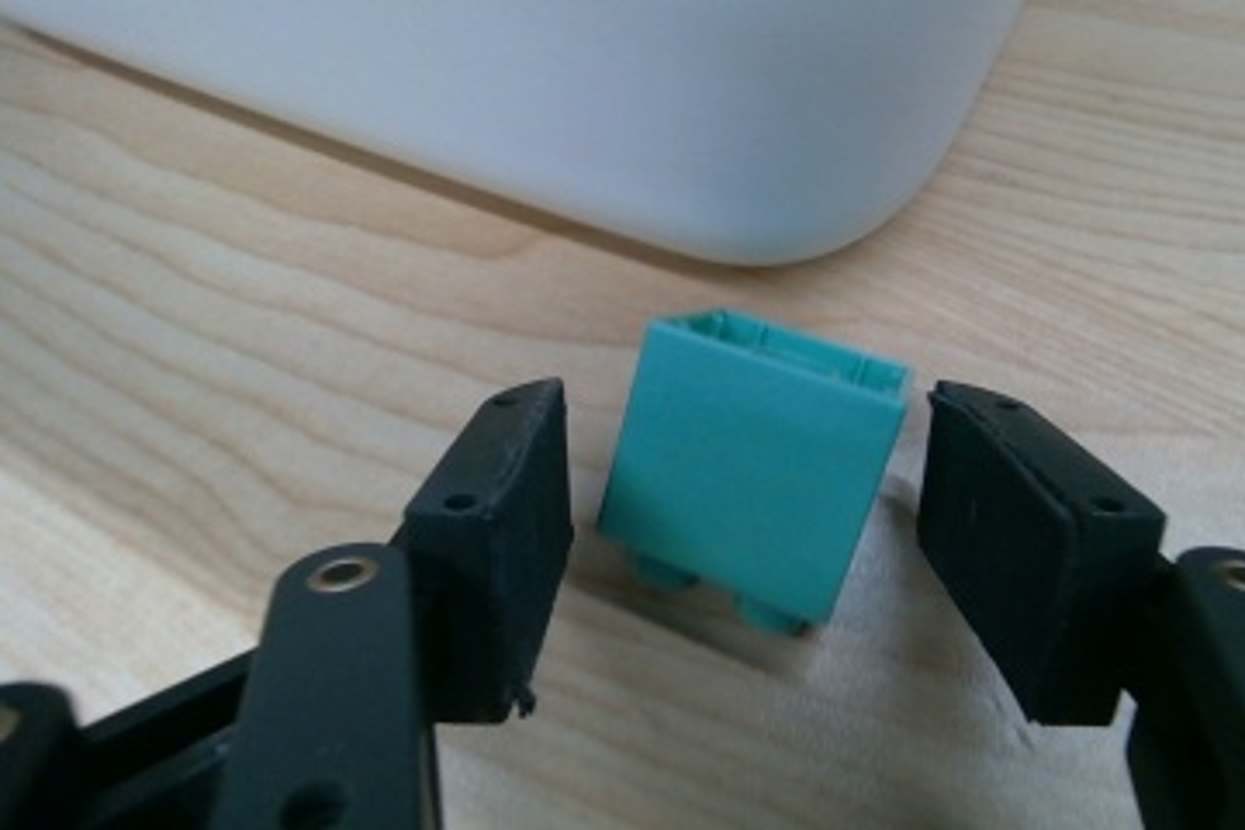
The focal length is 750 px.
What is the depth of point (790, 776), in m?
0.094
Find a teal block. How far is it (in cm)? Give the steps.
Position in the image: (762, 423)
Opposite edges: (623, 426), (869, 508)
Size in the image = sqrt((869 - 623)**2 + (508 - 426)**2) = 259 px
Physical size ~ 3.1 cm
Distance = focal length * physical size / size in the image = 750 * 3.1 / 259 = 9.0 cm
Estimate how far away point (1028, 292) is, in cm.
12.7
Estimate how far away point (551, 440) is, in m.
0.089
